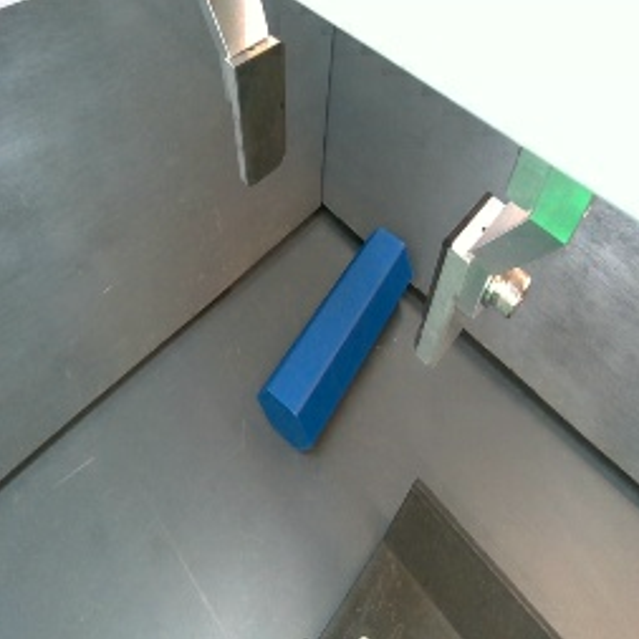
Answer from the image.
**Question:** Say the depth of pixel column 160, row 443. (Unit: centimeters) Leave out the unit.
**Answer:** 29.6

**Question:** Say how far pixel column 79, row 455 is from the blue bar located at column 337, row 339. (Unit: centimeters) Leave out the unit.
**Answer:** 20.3

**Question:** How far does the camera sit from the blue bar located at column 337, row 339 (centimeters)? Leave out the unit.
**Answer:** 28.7

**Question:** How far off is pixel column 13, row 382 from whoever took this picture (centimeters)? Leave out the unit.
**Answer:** 27.5

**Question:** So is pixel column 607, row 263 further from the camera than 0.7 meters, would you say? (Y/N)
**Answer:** N

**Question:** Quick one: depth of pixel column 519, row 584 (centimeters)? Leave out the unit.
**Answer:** 25.6

